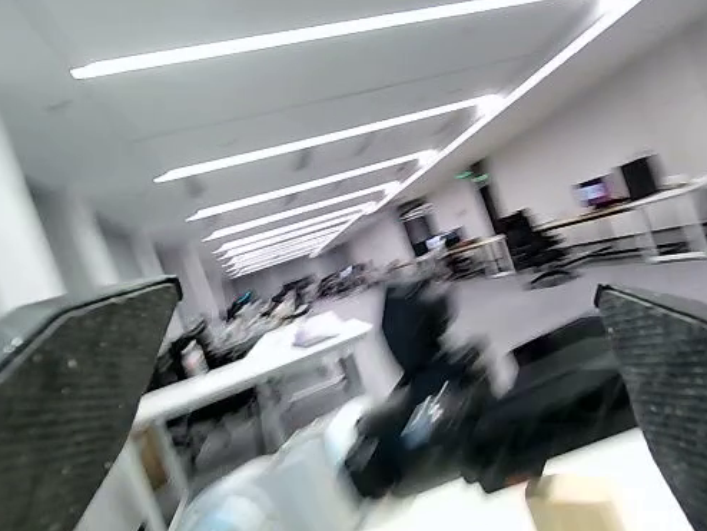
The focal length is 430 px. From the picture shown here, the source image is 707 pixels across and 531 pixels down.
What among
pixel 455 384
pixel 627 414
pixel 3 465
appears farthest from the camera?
pixel 455 384

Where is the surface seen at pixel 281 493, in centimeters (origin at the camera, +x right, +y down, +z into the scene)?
(-3.5, 11.4, 22.2)

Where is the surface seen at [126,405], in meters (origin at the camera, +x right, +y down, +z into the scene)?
(-0.041, 0.026, 0.084)

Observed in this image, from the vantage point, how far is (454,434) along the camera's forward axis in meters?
0.18

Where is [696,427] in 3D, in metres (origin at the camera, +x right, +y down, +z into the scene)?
(0.052, 0.025, 0.062)

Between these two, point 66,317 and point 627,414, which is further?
point 627,414

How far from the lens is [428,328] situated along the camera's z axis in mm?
191

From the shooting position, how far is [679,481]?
0.07 meters

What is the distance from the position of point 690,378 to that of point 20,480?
0.10m

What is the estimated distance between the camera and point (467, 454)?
0.18 meters

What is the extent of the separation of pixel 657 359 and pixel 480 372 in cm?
11.8

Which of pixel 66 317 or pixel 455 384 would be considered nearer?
pixel 66 317

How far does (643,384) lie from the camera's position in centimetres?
7.7

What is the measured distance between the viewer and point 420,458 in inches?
7.49

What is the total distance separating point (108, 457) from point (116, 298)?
0.090 feet

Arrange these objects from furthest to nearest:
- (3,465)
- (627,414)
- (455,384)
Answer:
(455,384) > (627,414) > (3,465)

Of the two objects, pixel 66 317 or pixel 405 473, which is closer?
pixel 66 317

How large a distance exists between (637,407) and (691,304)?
0.081ft

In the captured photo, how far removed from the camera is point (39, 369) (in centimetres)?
6.6

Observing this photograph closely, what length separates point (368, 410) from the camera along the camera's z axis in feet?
0.71

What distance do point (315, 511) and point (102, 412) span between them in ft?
0.55

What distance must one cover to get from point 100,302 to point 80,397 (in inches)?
0.60

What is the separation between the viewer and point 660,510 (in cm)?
42.6
